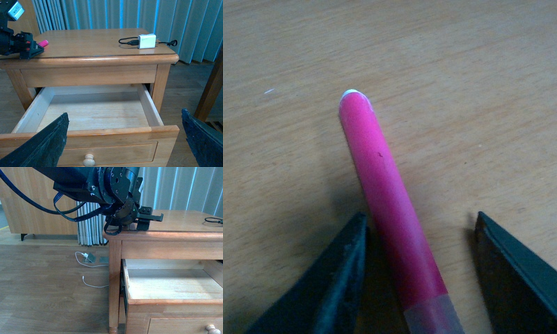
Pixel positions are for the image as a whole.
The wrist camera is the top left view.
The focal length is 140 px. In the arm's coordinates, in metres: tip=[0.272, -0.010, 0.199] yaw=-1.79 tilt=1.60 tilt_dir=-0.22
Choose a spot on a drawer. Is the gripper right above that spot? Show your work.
Drawer: pixel (94, 115)
Going straight down, the gripper lands at: (122, 165)
Error right in the picture ≈ -0.072 m
Error up in the picture ≈ 0.278 m
Picture right, in the arm's axes = (cos(yaw), sin(yaw)) = (cos(-1.79), sin(-1.79)) = (-0.217, -0.976)
Picture up, in the arm's axes = (-sin(yaw), cos(yaw)) = (0.976, -0.217)
Move = error right * picture right + error up * picture up = -0.072 * (-0.217, -0.976) + 0.278 * (0.976, -0.217) = (0.287, 0.010) m
New position = tip + move = (0.272, -0.010) + (0.287, 0.010) = (0.559, 0.000) m
Distance to move = sqrt(0.287^2 + 0.010^2) = 0.287 m
Lined up (within 0.02 m)? 0.287 >= 0.02, so no
